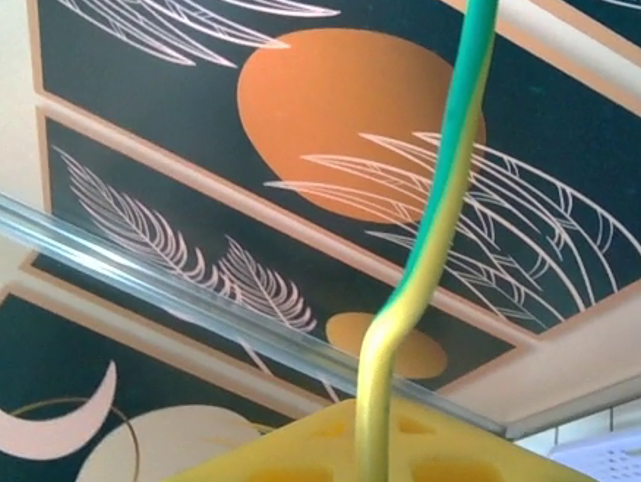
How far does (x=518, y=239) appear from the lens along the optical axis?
552 millimetres

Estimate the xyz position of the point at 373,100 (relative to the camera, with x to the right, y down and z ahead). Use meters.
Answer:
(0.045, -0.117, 0.474)

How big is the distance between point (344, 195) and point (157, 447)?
0.425 meters

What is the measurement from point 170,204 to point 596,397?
0.575m

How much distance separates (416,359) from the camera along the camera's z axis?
81.7 centimetres

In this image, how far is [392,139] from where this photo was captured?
0.503m

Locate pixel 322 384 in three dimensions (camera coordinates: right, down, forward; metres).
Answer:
(0.004, 0.213, 0.872)

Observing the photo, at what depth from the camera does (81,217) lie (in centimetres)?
79.5

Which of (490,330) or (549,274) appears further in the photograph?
(490,330)

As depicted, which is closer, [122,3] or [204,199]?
[122,3]

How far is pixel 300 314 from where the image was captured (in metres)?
0.817

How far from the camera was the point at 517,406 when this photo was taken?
2.731 feet

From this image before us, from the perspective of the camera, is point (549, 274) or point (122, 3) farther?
point (549, 274)

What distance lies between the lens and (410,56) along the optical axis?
1.408ft

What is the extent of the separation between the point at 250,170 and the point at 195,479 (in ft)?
1.785

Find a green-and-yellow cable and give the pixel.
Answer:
(455, 138)

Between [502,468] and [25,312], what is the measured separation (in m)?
0.824

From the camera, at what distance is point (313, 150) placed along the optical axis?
54.6 cm
